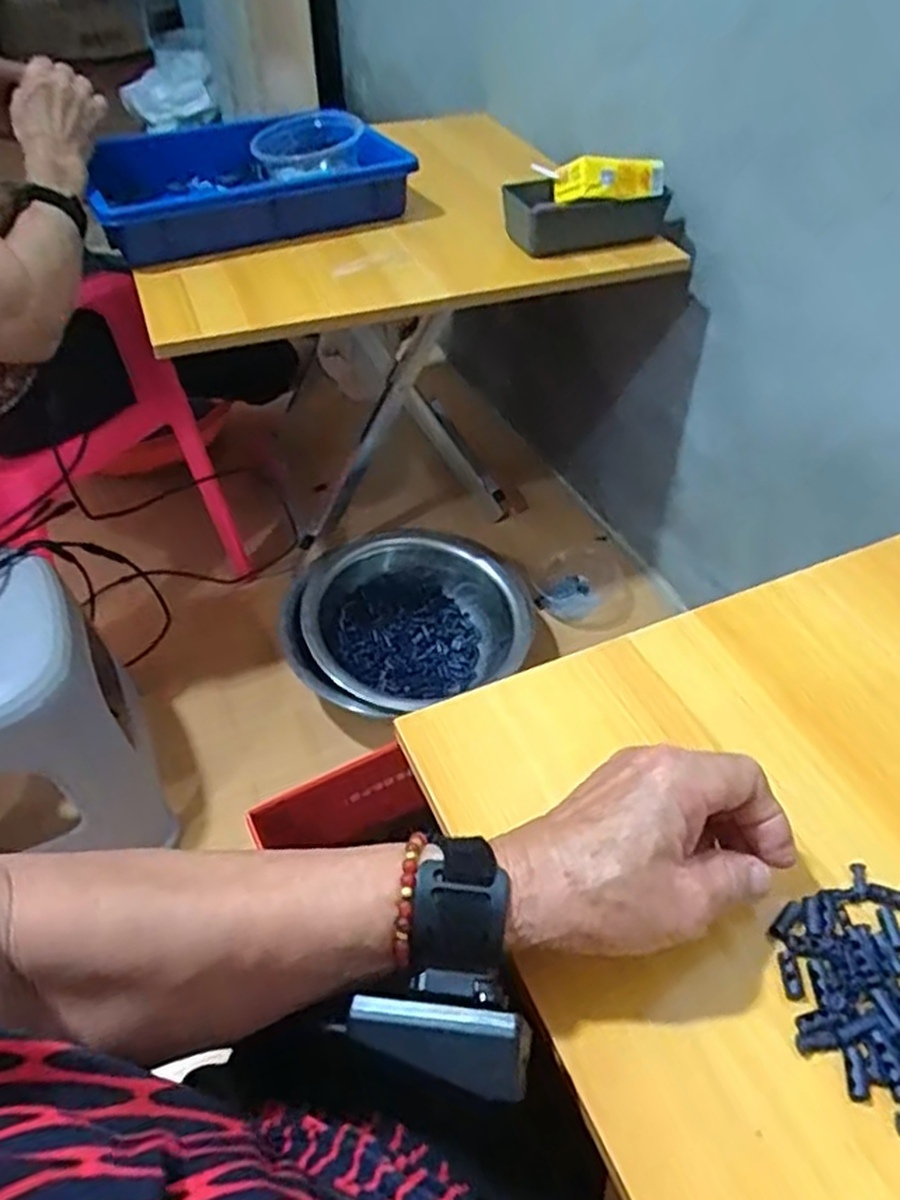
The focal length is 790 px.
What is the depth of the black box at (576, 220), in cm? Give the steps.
Endpoints: (503, 217), (664, 217)
Real size ≈ 18.8 cm
Size in the image = 664 - 503 = 161 px
Distance = focal length * real size / size in the image = 790 * 18.8 / 161 = 92.2 cm
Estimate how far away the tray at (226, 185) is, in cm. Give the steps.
Endpoints: (89, 208), (417, 161)
Real size ≈ 39.3 cm
Size in the image = sqrt((417 - 89)^2 + (208 - 161)^2) = 331 px
Distance = focal length * real size / size in the image = 790 * 39.3 / 331 = 93.8 cm
